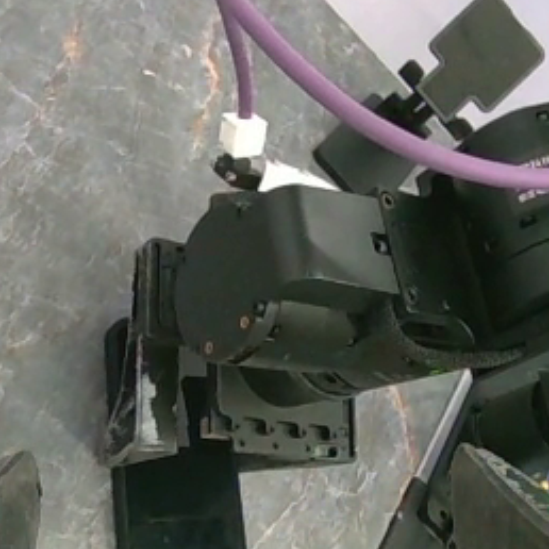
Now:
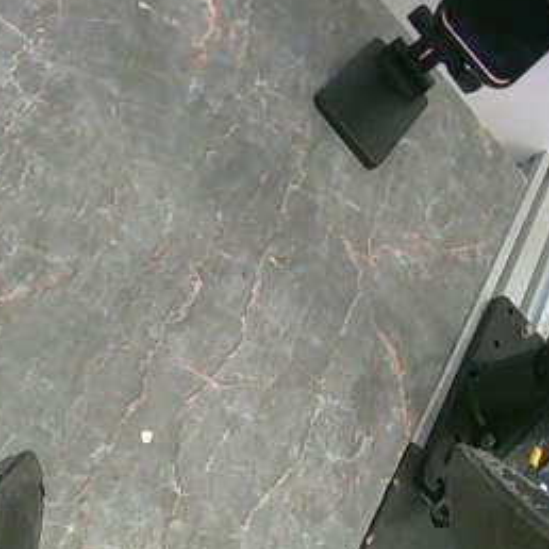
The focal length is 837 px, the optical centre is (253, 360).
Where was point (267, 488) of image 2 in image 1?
[270, 521]
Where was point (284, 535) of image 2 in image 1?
out of view
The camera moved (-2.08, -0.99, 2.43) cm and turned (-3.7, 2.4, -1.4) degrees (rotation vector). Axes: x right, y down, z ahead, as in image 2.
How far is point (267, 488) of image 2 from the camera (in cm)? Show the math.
In image 1: (270, 521)
Lens distortion: small
Without the rotation = (270, 521) rotated by (3.7, -2.4, 1.4) degrees = (232, 466)
Shift in x = 232 − 267 = -35 px
Pixels from centre = 232 − 253 = -21 px
Depth = (focal length × move right − pixels from centre × move ahead) / shift = (837 × (-2.08) − (-21) × 2.43) / (-35) = (-1740.96 − (-51.03)) / (-35) = -1689.93 / (-35) = 48.3 cm
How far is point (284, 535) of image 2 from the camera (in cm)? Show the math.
In image 1: out of view, so can't triangulate
Estimated depth ≈ 48.1 cm
